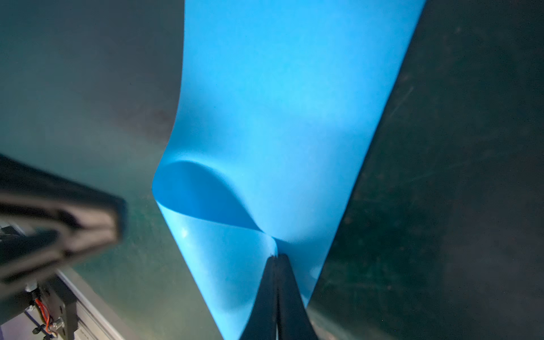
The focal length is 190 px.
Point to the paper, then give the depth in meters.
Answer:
[280, 102], 0.078 meters

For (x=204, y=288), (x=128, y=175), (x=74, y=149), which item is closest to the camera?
(x=204, y=288)

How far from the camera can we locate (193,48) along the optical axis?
92mm

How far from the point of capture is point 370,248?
0.258 feet

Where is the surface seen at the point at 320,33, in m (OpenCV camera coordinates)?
(0.017, -0.042, 0.069)

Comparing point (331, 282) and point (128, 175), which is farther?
point (128, 175)

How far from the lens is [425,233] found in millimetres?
70

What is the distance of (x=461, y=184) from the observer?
0.063m

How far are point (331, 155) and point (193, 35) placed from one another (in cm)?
8.2

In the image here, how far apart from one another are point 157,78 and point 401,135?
0.127 m

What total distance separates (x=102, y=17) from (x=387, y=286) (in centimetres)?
21.3

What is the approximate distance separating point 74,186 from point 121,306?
0.192m

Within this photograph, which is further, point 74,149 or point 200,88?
point 74,149

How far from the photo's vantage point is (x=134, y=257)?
0.155 m

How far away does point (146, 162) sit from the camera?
12.8 centimetres

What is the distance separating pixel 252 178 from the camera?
0.090m

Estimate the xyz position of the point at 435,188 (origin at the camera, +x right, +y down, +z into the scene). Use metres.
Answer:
(0.057, 0.010, 0.066)

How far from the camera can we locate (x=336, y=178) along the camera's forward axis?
77 mm
